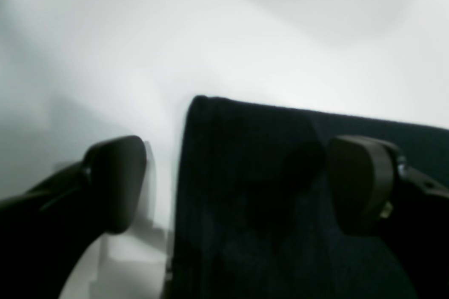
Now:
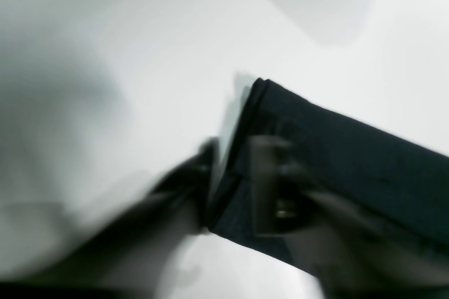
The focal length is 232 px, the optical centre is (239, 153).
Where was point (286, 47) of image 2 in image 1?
[257, 82]
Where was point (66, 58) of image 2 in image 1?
out of view
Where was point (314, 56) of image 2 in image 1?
[312, 85]
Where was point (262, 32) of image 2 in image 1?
[208, 65]
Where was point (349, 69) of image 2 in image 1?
[383, 92]
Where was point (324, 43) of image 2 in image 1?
[330, 53]
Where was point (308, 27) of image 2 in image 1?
[294, 30]
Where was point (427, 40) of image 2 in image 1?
out of view
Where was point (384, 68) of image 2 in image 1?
out of view
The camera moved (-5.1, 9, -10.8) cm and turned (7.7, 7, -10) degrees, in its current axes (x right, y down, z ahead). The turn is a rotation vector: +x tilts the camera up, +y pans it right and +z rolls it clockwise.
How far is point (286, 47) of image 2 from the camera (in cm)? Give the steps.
Match in image 1: (257, 82)
Lens distortion: small
With the camera's turn undone = (257, 82) rotated by (-7.7, -7, 10) degrees = (238, 117)
Shift in y = 117 - 47 = 70 px
Pixels from centre = 117 - 153 = -36 px
Depth = (focal length * move down - pixels from centre * move ahead) / shift = (232 * 9 - (-36) * (-10.8)) / 70 = (2088 - 388.8) / 70 = 1699.2 / 70 = 24.3 cm
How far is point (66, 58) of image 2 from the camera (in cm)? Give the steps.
Match in image 1: out of view, so can't triangulate
Estimated depth ~ 20.7 cm
